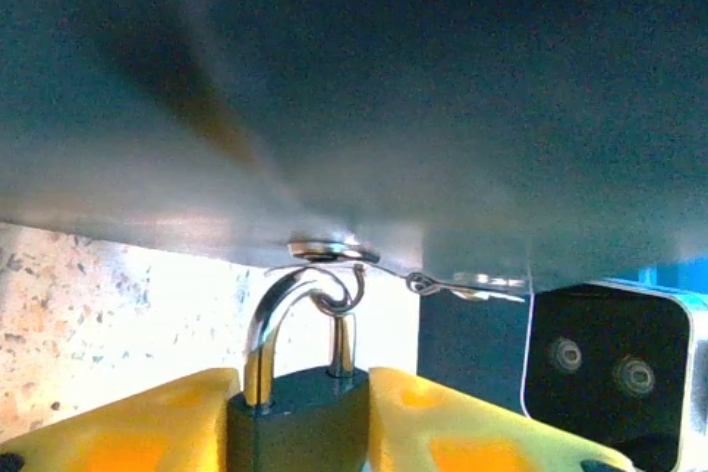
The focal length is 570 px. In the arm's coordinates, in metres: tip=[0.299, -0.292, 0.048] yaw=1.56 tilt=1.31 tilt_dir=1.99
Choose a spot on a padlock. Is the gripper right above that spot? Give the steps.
Padlock: at (298, 424)
Going straight down, the gripper lands at: (297, 397)
Error right in the image ≈ -0.011 m
Error up in the image ≈ 0.001 m
Image right, in the arm's axes = (cos(yaw), sin(yaw)) = (cos(1.56), sin(1.56)) = (0.011, 1.000)
Image up, in the arm's axes = (-sin(yaw), cos(yaw)) = (-1.000, 0.011)
Move = error right * image right + error up * image up = -0.011 * (0.011, 1.000) + 0.001 * (-1.000, 0.011) = (-0.001, -0.011) m
Goal = tip + move = (0.299, -0.292) + (-0.001, -0.011) = (0.298, -0.303) m
Distance to move = sqrt((-0.001)^2 + (-0.011)^2) = 0.011 m
Lined up (within 0.02 m)? 0.011 < 0.02, so yes
